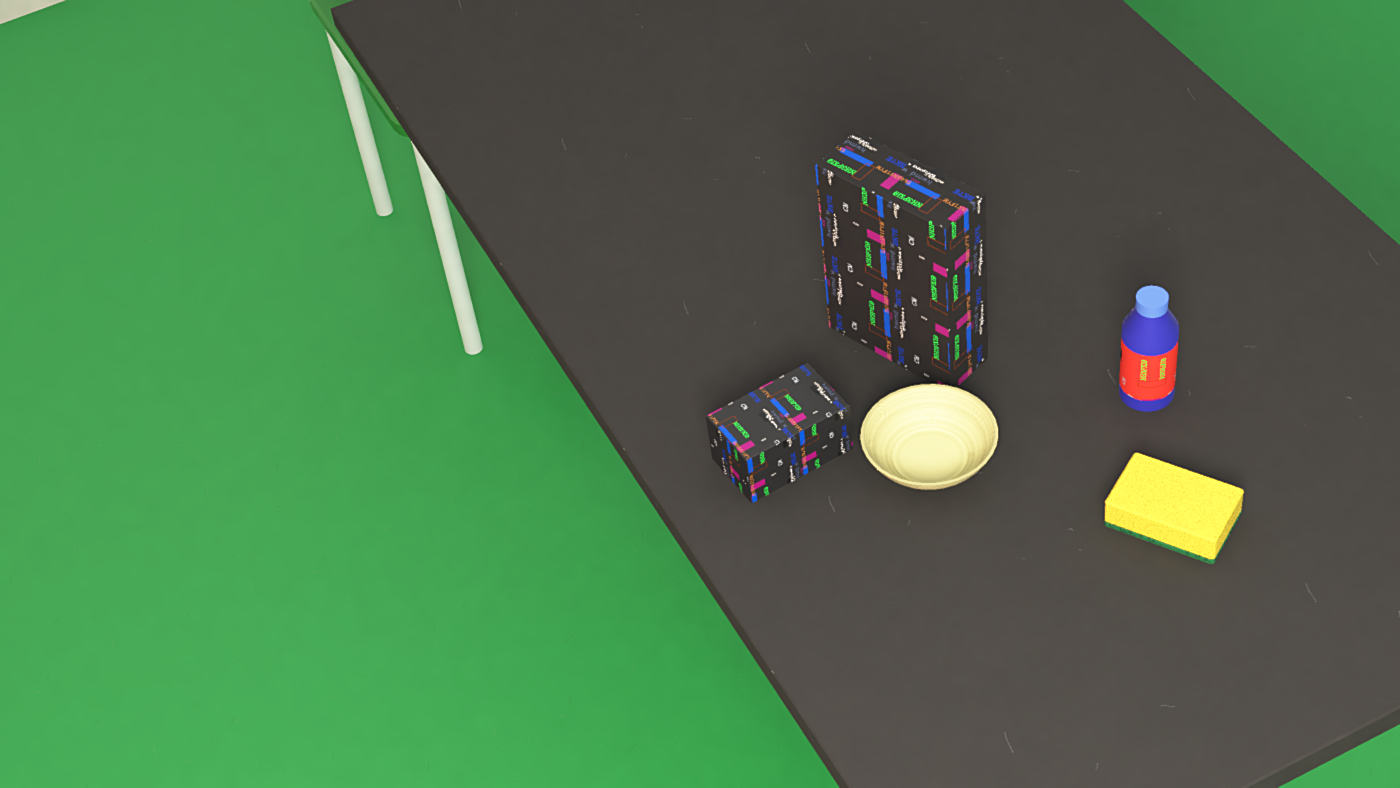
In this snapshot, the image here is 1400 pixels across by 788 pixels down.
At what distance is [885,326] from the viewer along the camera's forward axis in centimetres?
220.6

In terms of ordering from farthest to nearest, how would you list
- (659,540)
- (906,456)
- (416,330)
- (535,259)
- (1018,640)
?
(416,330), (659,540), (535,259), (906,456), (1018,640)

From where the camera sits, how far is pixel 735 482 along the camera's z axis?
2.140 meters

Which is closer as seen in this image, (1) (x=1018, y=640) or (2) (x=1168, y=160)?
(1) (x=1018, y=640)

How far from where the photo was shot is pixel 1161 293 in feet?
6.830

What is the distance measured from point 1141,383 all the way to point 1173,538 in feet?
0.584

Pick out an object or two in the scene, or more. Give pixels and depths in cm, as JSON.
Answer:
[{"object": "box", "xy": [904, 259], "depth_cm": 211.3}, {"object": "bowl", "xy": [929, 436], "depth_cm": 215.7}]

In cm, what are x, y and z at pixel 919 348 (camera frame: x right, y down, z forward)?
(21.6, -4.5, 218.8)

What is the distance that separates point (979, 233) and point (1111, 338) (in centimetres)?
22.3

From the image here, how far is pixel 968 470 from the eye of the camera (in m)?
2.112

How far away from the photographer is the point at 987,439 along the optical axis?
211.9 cm

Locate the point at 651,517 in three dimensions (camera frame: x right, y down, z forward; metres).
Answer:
(-0.069, 0.175, 3.153)

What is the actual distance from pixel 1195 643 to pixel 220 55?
101.29 inches

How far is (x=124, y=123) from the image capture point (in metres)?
3.907

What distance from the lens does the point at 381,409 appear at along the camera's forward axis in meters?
3.356

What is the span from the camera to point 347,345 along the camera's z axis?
136.23 inches

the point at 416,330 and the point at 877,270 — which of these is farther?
the point at 416,330

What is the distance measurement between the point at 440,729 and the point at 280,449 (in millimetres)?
599
